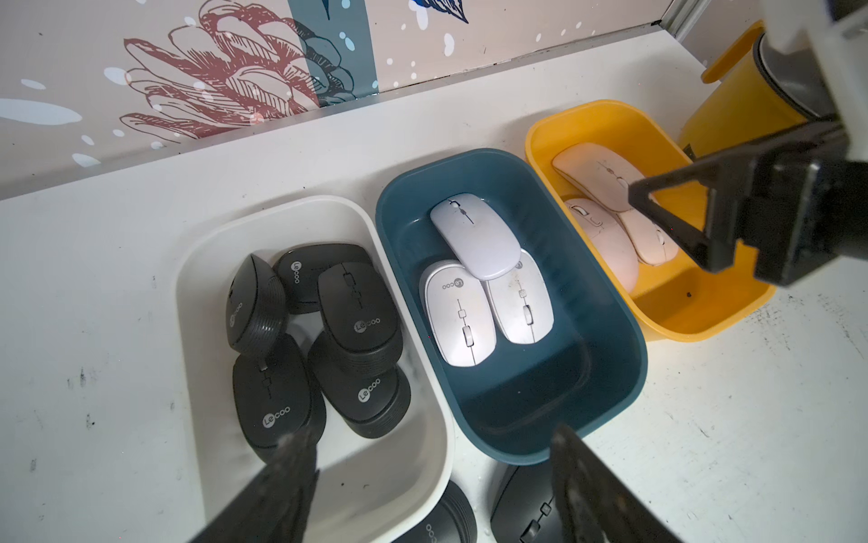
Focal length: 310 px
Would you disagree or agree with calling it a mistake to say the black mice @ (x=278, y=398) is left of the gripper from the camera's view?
Disagree

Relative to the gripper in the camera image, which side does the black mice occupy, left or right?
Left

